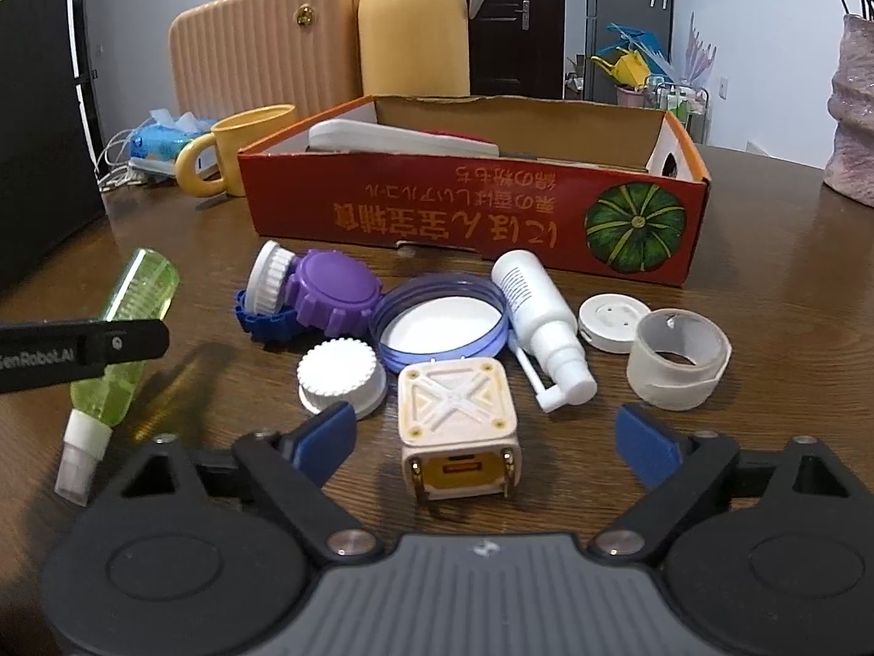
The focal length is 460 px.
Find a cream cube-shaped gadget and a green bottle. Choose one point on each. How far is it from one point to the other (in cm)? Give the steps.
Cream cube-shaped gadget: pixel (457, 421), depth ~ 14.6 cm
Green bottle: pixel (143, 292), depth ~ 16.9 cm
Offset in the image plane ~ 15.7 cm
Depth offset = 16.9 - 14.6 = 2.3 cm
Distance = sqrt(offset in the image plane**2 + depth offset**2) = sqrt(15.7**2 + 2.3**2) = 15.9 cm
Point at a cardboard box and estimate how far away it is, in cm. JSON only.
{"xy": [601, 190], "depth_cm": 24.5}
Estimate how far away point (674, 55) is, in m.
2.336
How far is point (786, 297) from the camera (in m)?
0.263
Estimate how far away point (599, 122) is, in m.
0.431
